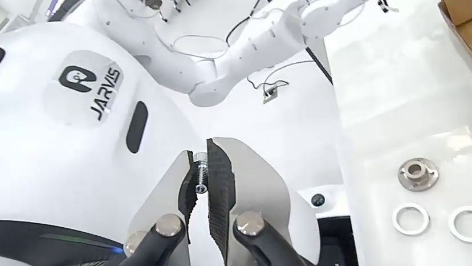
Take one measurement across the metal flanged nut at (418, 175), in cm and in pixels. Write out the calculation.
Physical size ~ 5.2 cm
Edges: (418, 158), (418, 192)
Apparent size = 192 - 158 = 34 px
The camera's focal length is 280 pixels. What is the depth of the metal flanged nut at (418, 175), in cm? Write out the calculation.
Depth = focal length * physical size / apparent size = 280 * 5.2 / 34 = 42.8 cm
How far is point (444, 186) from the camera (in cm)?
39.2
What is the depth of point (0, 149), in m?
0.235
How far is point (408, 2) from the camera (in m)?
0.576
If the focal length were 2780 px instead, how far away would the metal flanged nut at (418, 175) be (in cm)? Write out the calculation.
Depth = focal length * physical size / apparent size = 2780 * 5.2 / 34 = 425.2 cm
